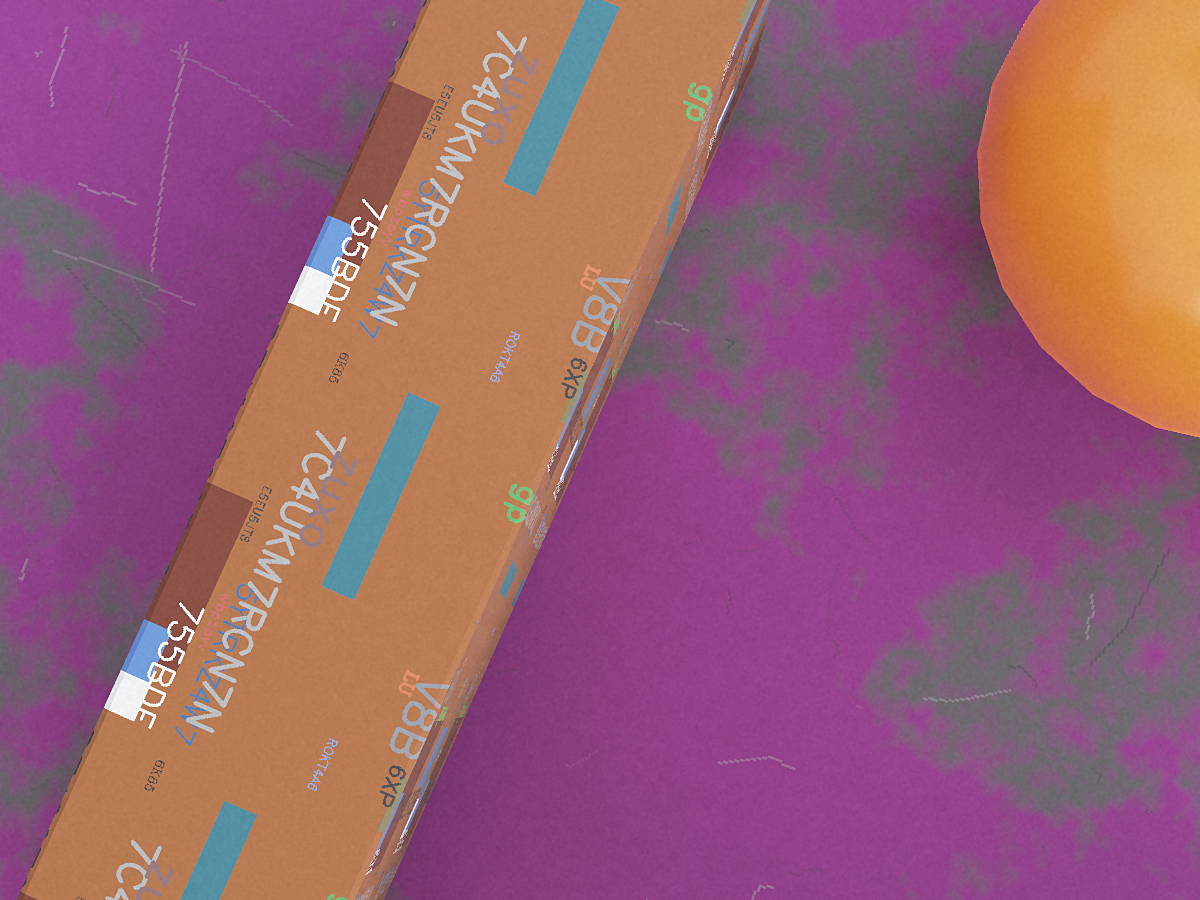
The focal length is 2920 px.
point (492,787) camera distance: 18.0 inches
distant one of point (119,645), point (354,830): point (119,645)
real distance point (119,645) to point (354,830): 4.0 inches
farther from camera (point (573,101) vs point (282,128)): point (282,128)
